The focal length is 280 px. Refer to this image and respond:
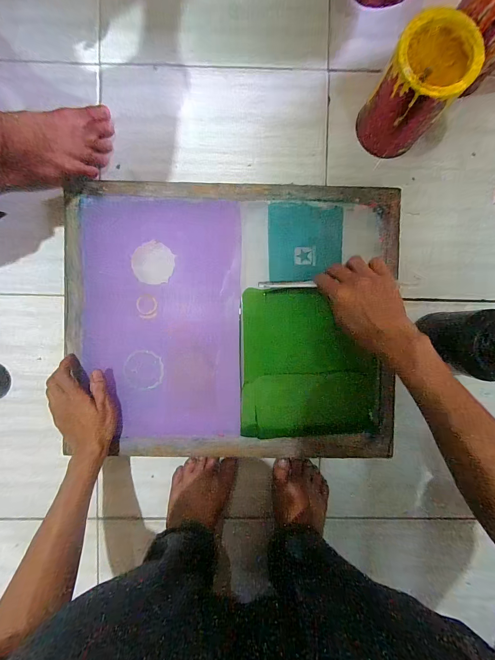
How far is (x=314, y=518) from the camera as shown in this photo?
0.457 meters

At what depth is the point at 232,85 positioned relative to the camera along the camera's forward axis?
1.541ft

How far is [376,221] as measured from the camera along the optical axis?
1.493ft

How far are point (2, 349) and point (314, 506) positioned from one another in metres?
0.602

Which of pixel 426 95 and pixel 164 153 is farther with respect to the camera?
pixel 164 153

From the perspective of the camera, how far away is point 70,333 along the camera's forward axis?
0.453m

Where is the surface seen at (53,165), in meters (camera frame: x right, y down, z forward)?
(-0.308, -0.262, 0.438)

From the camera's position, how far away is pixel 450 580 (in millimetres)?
503

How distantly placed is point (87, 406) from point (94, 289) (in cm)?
18.2

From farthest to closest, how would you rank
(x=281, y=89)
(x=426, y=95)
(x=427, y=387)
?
1. (x=281, y=89)
2. (x=426, y=95)
3. (x=427, y=387)

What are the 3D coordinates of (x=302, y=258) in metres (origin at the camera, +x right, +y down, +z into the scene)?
(0.091, -0.118, 0.455)

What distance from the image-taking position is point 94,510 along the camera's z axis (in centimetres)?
49.1

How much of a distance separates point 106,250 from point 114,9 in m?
0.428

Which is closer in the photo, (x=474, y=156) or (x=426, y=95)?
(x=426, y=95)

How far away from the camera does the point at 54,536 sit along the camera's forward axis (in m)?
0.342

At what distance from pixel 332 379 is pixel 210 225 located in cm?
32.6

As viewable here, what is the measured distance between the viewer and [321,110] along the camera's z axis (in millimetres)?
472

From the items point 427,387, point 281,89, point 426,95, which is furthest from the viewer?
point 281,89

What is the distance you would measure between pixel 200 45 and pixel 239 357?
56.1cm

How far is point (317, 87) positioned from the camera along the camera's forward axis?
18.41 inches

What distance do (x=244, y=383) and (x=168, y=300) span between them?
18.6cm

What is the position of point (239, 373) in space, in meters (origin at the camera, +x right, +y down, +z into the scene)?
(-0.013, 0.072, 0.458)

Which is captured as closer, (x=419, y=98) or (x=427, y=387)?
(x=427, y=387)
